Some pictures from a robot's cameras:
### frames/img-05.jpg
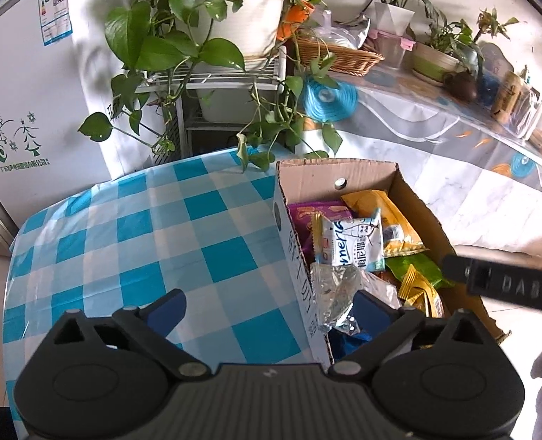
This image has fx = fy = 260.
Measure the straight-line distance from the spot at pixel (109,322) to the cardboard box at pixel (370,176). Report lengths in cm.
36.3 cm
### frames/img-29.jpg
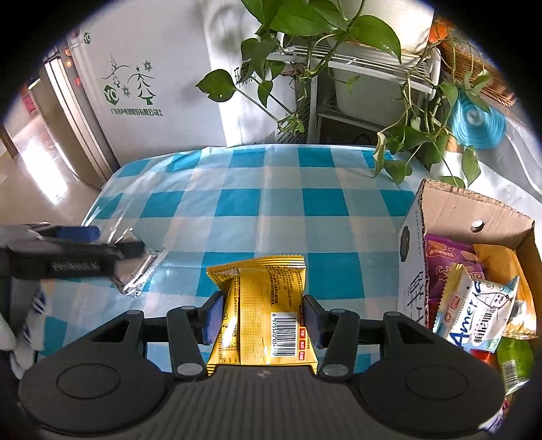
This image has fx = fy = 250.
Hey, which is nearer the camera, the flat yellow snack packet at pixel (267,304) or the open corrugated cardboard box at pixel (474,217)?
The flat yellow snack packet
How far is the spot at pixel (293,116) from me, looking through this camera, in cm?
34.5 cm
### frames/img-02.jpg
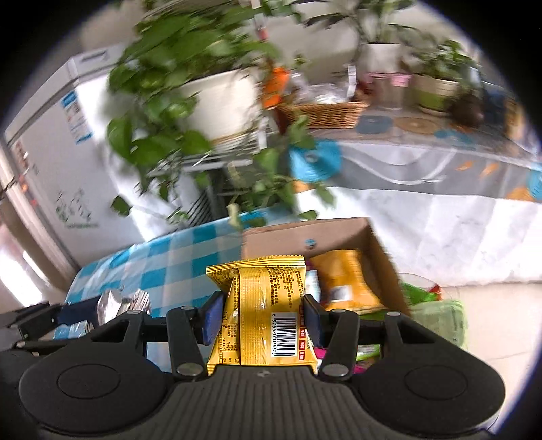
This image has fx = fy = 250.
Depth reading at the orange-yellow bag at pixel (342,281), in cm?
28.6 cm
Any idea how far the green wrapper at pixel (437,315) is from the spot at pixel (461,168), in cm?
29.5 cm
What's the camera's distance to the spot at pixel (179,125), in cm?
38.7 cm
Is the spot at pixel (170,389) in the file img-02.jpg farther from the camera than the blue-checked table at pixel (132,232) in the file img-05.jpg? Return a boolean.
False
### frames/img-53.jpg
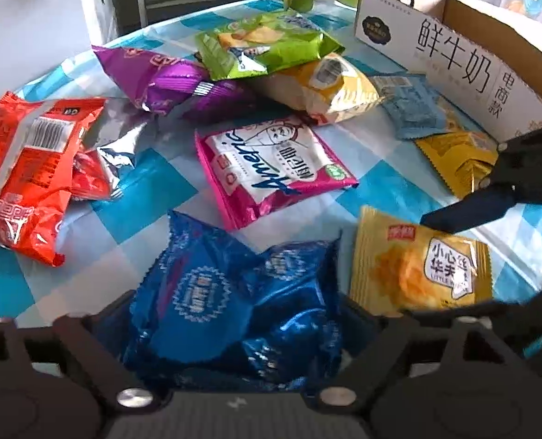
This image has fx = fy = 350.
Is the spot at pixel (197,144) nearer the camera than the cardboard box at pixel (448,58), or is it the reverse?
The spot at pixel (197,144)
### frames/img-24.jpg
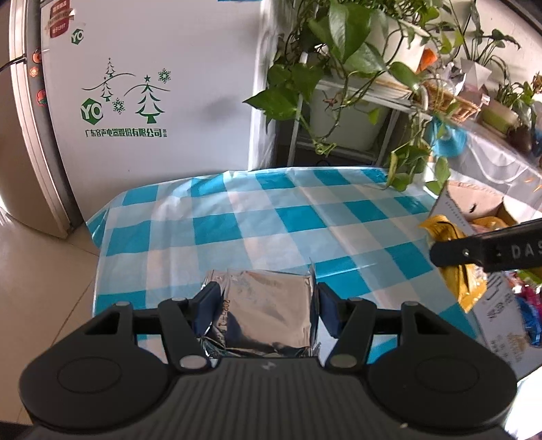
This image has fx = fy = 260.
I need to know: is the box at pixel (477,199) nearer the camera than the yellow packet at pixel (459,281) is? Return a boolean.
False
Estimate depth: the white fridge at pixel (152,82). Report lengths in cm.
34.6 cm
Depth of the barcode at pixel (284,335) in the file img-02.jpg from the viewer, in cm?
11.4 cm
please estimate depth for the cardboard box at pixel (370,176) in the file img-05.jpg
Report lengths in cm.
36.0 cm
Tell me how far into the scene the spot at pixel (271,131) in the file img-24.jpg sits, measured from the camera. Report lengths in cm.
57.7 cm
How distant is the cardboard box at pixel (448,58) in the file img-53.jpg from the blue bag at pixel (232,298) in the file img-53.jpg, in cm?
29.1 cm
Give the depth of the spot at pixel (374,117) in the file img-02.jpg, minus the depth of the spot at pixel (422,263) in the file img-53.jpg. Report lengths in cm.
36.3 cm
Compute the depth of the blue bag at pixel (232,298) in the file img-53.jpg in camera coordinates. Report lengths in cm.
10.9 cm
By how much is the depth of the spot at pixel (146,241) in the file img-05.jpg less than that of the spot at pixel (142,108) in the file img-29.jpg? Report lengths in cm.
11.8 cm
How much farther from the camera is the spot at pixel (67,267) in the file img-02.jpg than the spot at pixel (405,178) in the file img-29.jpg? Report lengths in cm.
45.8 cm
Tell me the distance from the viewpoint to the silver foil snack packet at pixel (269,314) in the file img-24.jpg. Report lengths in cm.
12.5 cm
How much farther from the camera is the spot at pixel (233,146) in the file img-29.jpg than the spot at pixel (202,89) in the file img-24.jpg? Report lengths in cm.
8.2 cm
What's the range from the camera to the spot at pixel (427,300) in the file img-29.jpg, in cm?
15.3 cm
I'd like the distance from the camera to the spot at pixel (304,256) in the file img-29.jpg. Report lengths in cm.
26.5 cm
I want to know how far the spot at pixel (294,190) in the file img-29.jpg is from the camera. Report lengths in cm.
33.8 cm
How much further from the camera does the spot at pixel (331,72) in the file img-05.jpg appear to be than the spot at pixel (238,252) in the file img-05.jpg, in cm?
13.3 cm
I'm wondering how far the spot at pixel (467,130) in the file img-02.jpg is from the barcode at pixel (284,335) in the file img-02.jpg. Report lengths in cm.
63.9 cm
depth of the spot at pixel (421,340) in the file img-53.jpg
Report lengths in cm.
8.5 cm
